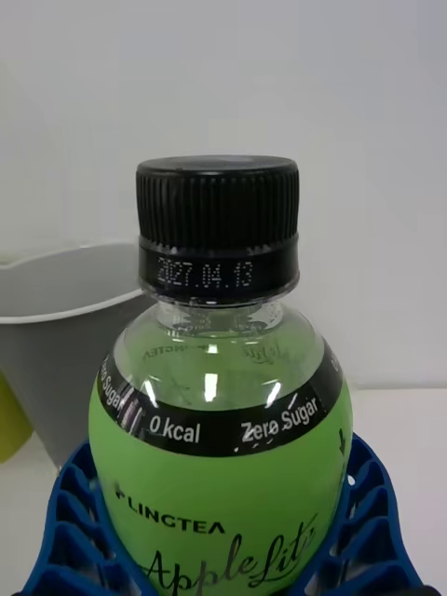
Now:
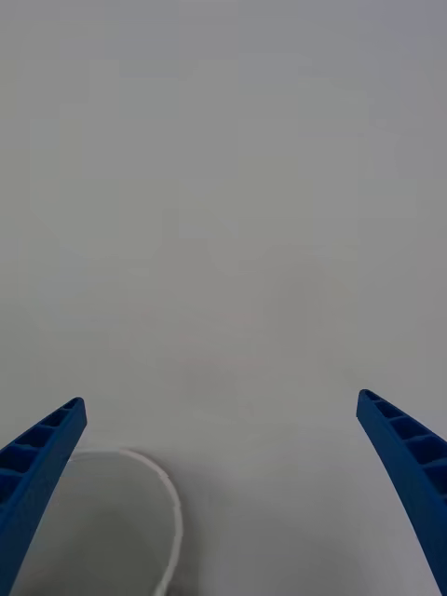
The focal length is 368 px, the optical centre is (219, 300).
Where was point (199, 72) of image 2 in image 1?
out of view
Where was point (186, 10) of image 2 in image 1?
out of view
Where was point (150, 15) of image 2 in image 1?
out of view
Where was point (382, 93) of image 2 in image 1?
out of view
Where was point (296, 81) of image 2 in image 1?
out of view
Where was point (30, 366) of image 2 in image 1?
[39, 167]
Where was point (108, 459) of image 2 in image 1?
[111, 248]
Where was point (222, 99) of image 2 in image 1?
out of view
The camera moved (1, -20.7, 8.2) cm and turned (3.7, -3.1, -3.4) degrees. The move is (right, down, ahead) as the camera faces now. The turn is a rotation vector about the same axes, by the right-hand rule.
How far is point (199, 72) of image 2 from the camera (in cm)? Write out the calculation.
Same point in image 1: out of view, so can't triangulate
Estimated depth ≈ 35.2 cm
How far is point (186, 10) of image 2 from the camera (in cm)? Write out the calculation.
Same point in image 1: out of view, so can't triangulate
Estimated depth ≈ 35.2 cm
